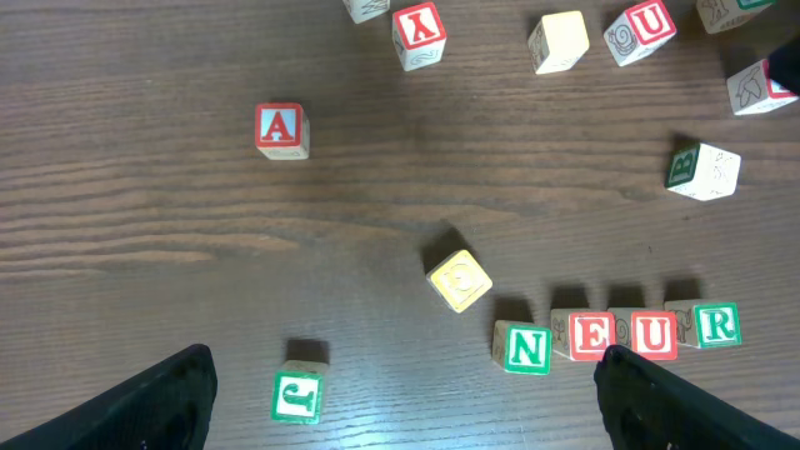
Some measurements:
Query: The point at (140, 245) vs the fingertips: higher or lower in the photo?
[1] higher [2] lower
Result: [1] higher
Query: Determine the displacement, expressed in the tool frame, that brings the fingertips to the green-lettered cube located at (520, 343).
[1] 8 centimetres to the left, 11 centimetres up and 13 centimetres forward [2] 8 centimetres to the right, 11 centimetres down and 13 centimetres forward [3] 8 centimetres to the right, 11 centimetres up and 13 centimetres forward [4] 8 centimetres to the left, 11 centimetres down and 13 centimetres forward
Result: [2] 8 centimetres to the right, 11 centimetres down and 13 centimetres forward
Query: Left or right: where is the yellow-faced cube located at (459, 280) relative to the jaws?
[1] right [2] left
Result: [1] right
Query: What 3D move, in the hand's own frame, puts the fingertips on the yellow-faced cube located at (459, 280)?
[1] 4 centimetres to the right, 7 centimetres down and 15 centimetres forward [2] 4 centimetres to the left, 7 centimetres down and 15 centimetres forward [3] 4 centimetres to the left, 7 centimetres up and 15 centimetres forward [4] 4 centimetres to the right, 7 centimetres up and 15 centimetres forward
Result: [1] 4 centimetres to the right, 7 centimetres down and 15 centimetres forward
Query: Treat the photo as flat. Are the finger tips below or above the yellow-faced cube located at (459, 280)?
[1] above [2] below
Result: [2] below
